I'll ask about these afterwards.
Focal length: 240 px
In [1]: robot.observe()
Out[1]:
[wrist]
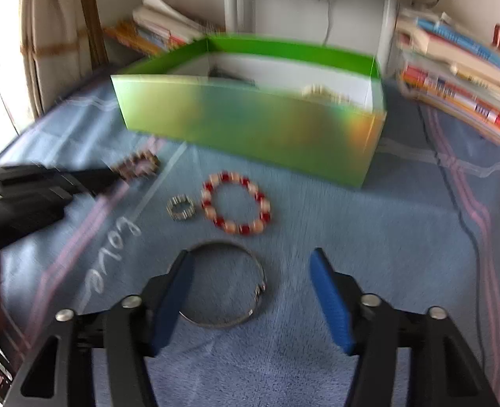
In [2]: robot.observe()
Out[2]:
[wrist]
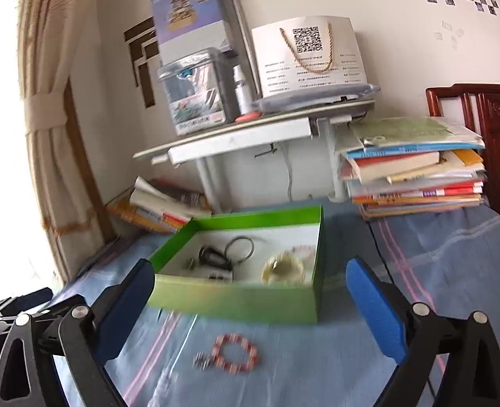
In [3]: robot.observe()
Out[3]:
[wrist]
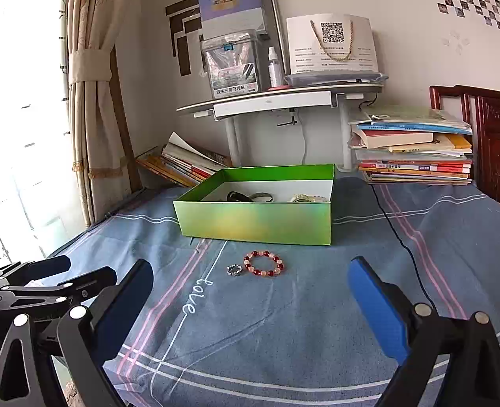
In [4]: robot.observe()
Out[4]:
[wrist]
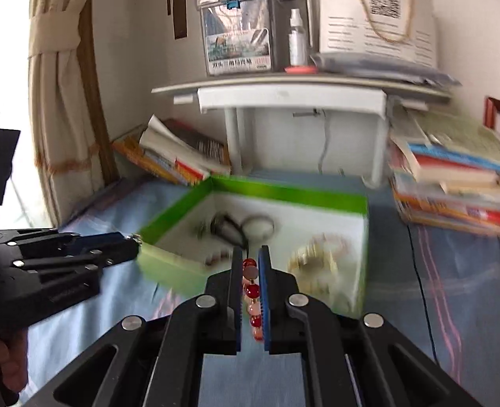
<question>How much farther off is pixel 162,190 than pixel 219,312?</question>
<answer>466 mm</answer>
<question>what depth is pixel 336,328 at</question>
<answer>65 mm</answer>
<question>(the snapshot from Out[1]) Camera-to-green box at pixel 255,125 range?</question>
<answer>190 mm</answer>
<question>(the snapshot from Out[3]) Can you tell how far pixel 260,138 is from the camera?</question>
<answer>776 mm</answer>
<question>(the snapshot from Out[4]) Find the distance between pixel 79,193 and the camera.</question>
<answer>472 mm</answer>
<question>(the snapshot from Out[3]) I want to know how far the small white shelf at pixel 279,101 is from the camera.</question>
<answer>448 mm</answer>
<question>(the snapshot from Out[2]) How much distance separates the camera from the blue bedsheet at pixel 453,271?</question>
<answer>243 mm</answer>
